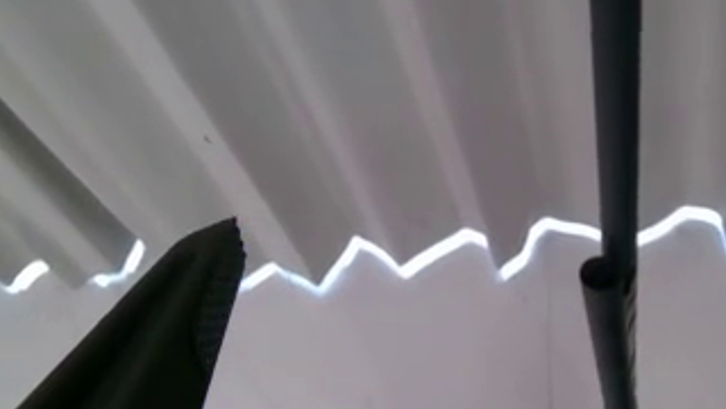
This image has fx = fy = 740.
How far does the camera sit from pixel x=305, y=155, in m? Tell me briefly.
1.22 m, roughly.
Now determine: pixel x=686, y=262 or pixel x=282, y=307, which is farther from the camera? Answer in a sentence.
Pixel x=282, y=307 is the more distant one.
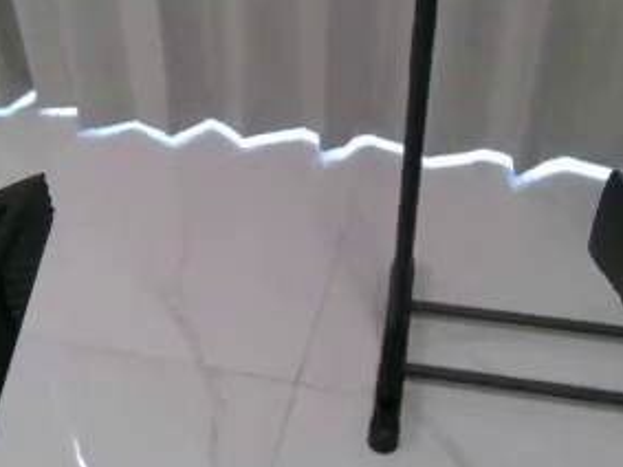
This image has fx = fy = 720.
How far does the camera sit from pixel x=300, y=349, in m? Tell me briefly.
1.08 m, roughly.
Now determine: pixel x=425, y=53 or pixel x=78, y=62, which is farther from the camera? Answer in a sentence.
Pixel x=78, y=62 is the more distant one.
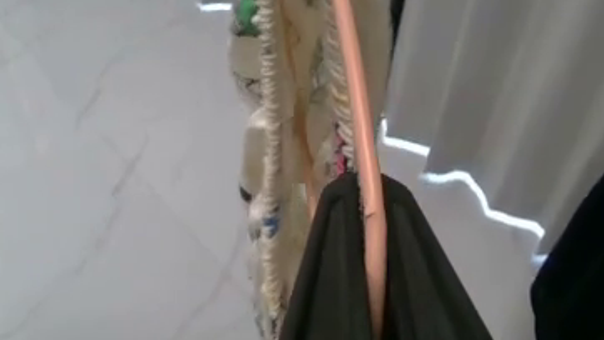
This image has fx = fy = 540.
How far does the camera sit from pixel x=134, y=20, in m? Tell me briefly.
2.14 m, roughly.
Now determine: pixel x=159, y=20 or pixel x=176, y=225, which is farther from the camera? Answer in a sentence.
Pixel x=159, y=20 is the more distant one.
